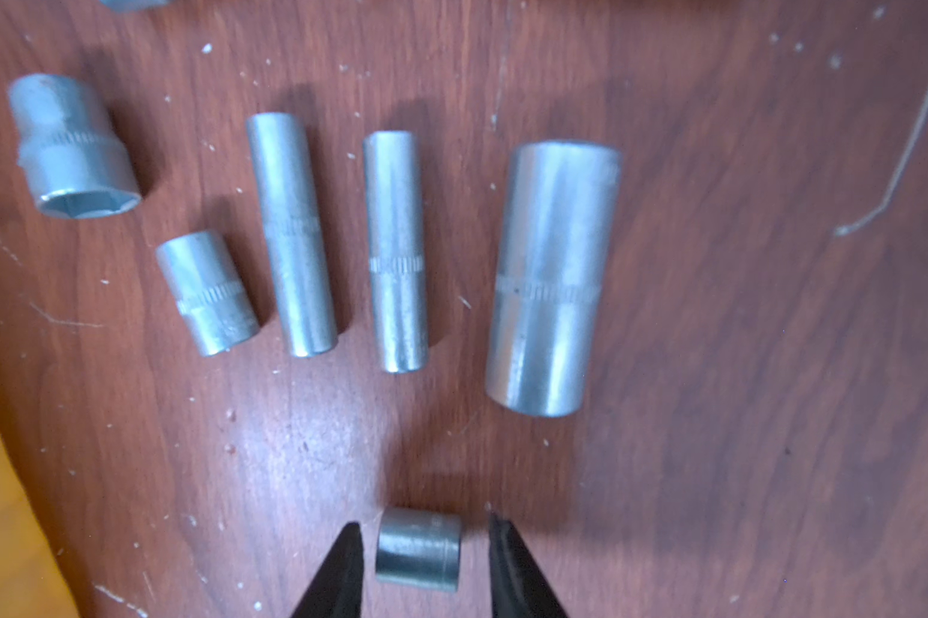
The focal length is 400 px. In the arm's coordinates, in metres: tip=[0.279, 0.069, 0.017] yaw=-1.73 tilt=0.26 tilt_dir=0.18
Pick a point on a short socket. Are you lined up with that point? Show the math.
Short socket: pixel (419, 550)
Where the gripper would land: (437, 548)
Gap right in the picture ≈ -0.004 m
Gap up in the picture ≈ -0.001 m
Picture right, in the arm's axes = (cos(yaw), sin(yaw)) = (cos(-1.73), sin(-1.73)) = (-0.159, -0.987)
Picture up, in the arm's axes = (-sin(yaw), cos(yaw)) = (0.987, -0.159)
Move = gap right × picture right + gap up × picture up = -0.004 × (-0.159, -0.987) + (-0.001) × (0.987, -0.159) = (0.000, 0.004) m
New position = tip + move = (0.279, 0.069) + (0.000, 0.004) = (0.279, 0.073) m
Distance to move = √(0.000² + 0.004²) = 0.004 m
Lined up (within 0.02 m)? 0.004 < 0.02, so yes
